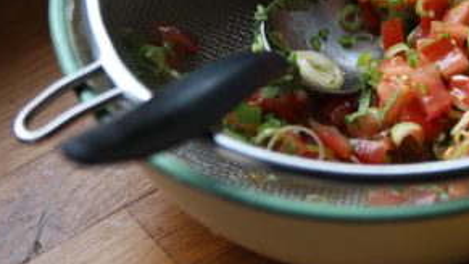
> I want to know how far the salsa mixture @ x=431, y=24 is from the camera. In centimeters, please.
68.1 cm
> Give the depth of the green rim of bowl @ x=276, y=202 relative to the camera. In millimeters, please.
560 mm
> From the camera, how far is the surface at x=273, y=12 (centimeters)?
70.2 cm
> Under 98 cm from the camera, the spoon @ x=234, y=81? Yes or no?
yes
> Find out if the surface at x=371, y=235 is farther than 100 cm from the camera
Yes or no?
no
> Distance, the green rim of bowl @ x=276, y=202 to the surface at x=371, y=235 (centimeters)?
3.0 cm
